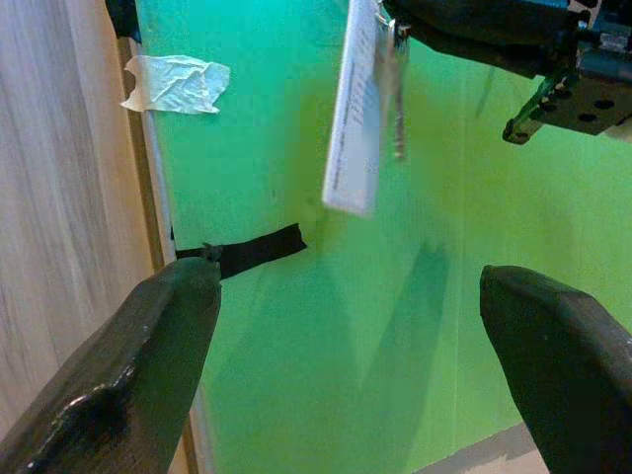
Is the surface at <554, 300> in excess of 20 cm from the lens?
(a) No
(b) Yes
(a) No
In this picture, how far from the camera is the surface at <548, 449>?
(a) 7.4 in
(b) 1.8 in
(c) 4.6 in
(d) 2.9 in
(d) 2.9 in
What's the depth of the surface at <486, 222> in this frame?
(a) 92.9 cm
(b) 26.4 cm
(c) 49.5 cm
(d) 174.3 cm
(b) 26.4 cm
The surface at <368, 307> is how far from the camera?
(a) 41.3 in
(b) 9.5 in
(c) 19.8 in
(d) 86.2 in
(b) 9.5 in
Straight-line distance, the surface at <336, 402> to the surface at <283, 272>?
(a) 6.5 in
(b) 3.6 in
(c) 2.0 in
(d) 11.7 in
(b) 3.6 in
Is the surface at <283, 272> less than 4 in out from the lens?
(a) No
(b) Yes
(a) No
